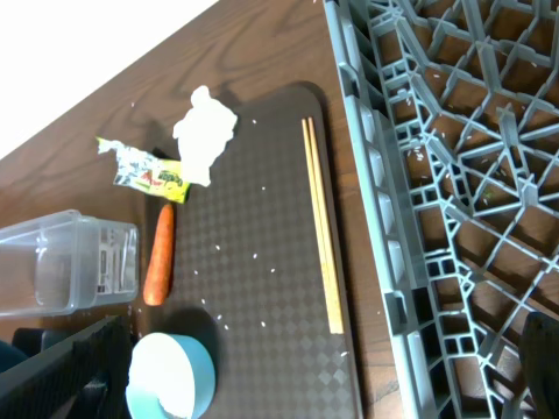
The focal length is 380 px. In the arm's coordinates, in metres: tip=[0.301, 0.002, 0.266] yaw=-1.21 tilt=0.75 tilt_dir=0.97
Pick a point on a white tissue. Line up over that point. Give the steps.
White tissue: pixel (204, 132)
Where the gripper would land: (477, 293)
Offset right in the picture ~ -0.318 m
Offset up in the picture ~ 0.197 m
Picture right, in the arm's axes = (cos(yaw), sin(yaw)) = (cos(-1.21), sin(-1.21)) = (0.353, -0.936)
Picture up, in the arm's axes = (-sin(yaw), cos(yaw)) = (0.936, 0.353)
Move = offset right * picture right + offset up * picture up = -0.318 * (0.353, -0.936) + 0.197 * (0.936, 0.353) = (0.072, 0.367) m
New position = tip + move = (0.301, 0.002) + (0.072, 0.367) = (0.373, 0.369) m
Distance to move = sqrt(0.072**2 + 0.367**2) = 0.374 m
Lined up before the move (within 0.02 m)? 0.374 >= 0.02, so no
